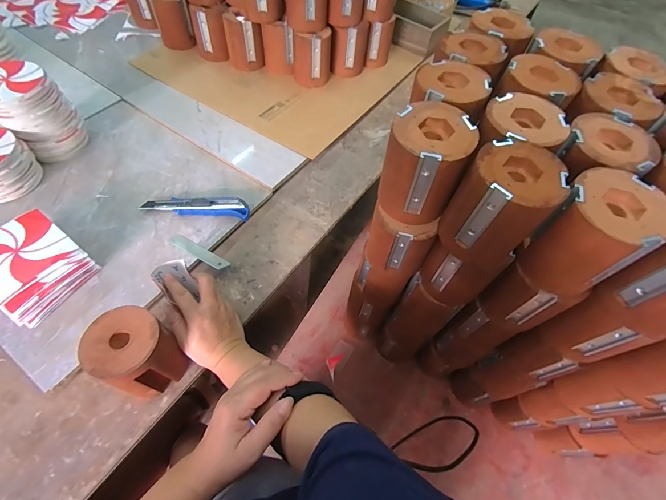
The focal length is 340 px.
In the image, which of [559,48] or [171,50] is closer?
[559,48]

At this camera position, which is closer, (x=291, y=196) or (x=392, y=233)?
(x=392, y=233)

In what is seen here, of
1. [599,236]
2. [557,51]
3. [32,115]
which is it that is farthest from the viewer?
[32,115]

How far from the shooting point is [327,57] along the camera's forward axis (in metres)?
0.709

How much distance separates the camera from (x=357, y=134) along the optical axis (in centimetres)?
68.8

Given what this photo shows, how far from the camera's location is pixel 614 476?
1.991 feet

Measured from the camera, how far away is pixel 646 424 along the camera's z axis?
427 mm

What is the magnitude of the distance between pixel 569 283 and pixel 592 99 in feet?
0.657

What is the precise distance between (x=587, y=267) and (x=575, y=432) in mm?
399

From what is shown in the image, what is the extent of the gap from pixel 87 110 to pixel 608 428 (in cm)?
103.3

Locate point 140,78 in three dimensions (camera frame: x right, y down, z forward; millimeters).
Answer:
(-411, -366, 725)

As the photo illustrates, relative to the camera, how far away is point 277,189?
59.9 cm

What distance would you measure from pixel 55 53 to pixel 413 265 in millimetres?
887

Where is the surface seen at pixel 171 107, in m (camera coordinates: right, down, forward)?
(-0.324, -0.287, 0.682)

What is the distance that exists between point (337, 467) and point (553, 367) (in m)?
0.341

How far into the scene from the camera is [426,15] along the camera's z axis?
850mm

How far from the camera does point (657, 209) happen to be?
273 millimetres

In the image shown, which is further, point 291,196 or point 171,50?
point 171,50

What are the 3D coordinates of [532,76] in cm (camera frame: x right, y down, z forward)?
(21.8, -18.9, 37.0)

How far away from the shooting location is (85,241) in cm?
51.1

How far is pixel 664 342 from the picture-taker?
339mm

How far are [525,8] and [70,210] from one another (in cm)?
131.9

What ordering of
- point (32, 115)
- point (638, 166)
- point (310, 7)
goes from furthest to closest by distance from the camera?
point (310, 7) > point (32, 115) > point (638, 166)
